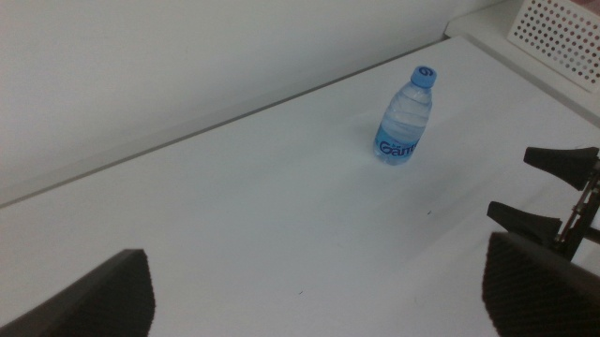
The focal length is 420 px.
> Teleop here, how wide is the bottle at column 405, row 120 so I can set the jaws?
about 60 millimeters
